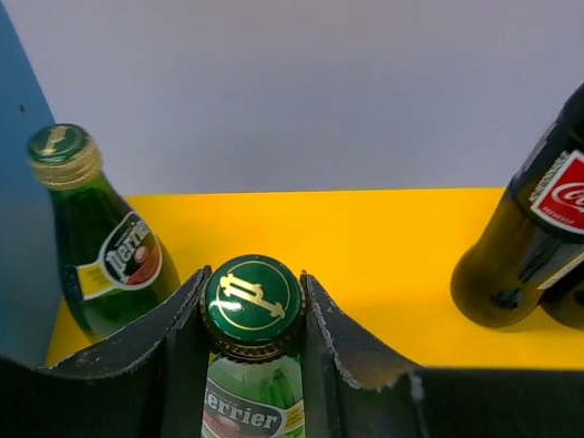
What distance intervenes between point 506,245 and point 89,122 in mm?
451

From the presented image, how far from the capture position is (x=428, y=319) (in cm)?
33.6

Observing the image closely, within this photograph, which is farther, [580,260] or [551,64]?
[551,64]

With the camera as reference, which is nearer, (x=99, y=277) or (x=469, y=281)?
(x=99, y=277)

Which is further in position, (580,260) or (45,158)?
(580,260)

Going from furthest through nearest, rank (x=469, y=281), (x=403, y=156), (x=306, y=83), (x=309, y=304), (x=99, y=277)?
(x=403, y=156) → (x=306, y=83) → (x=469, y=281) → (x=99, y=277) → (x=309, y=304)

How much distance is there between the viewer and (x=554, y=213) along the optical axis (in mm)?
247

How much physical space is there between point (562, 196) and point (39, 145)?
259 millimetres

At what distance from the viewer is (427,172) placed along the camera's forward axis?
61.4 centimetres

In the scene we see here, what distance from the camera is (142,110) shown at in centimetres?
49.2

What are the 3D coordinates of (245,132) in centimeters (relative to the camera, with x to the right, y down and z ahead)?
(-5.7, -10.5, 53.1)

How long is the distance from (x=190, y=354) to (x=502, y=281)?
11.00 inches

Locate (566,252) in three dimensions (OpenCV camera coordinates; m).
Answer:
(0.165, 0.020, 0.263)

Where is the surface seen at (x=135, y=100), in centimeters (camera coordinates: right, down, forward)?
(-17.5, -13.3, 48.2)

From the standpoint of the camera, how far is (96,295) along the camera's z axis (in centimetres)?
21.8

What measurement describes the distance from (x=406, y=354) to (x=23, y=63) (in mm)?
336

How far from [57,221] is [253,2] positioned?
0.31 m

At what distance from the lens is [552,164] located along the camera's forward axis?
23.8 centimetres

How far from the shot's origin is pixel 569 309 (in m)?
0.34

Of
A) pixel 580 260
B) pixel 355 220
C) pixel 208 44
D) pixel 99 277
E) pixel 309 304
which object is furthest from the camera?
pixel 208 44

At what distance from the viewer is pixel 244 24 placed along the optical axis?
1.408ft

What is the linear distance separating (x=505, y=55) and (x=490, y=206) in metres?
0.19

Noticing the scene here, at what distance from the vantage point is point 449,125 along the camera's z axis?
0.55 meters
